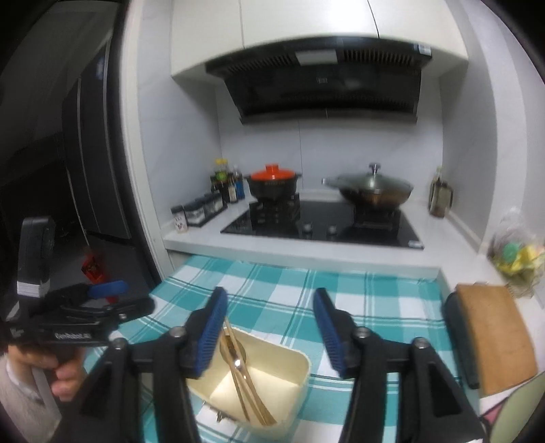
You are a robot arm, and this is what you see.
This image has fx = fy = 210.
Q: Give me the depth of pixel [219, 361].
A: 30.6 cm.
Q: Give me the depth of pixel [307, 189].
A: 110.7 cm.
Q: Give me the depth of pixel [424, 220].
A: 73.4 cm.
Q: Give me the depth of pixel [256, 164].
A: 113.5 cm.
